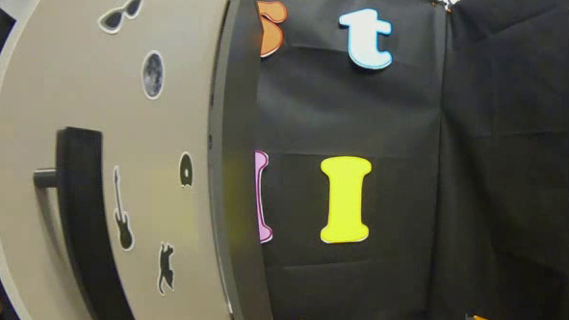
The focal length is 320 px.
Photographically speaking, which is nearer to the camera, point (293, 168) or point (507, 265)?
point (507, 265)

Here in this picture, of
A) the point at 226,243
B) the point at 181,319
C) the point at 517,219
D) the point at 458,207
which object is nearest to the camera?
the point at 181,319

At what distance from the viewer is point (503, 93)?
0.725m

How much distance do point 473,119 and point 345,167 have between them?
0.472 m

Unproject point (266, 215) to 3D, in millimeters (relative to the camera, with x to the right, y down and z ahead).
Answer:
(-62, 192, 956)

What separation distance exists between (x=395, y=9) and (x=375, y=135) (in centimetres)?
60.9

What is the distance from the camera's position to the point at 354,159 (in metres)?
1.019

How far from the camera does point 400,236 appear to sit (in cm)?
104.2

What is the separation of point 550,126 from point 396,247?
2.383 feet

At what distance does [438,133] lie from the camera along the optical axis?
106.0 centimetres

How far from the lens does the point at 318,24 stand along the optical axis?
1003 mm

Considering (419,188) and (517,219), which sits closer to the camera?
(517,219)

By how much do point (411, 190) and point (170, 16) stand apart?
1.015 m

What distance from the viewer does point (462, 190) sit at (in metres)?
0.932

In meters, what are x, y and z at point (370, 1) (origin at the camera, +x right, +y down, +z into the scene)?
(0.279, -0.717, 1.047)

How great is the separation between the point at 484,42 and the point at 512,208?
0.633 metres

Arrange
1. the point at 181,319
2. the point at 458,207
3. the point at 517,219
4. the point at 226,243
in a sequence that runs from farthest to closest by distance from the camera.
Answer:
the point at 458,207 > the point at 517,219 > the point at 226,243 > the point at 181,319

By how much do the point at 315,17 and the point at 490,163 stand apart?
0.822 meters

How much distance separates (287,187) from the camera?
3.199ft

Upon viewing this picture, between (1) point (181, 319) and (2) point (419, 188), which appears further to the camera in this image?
(2) point (419, 188)

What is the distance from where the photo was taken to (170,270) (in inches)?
10.72

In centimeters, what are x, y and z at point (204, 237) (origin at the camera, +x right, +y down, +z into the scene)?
(-11.2, 11.2, 39.6)

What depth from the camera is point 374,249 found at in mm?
1026
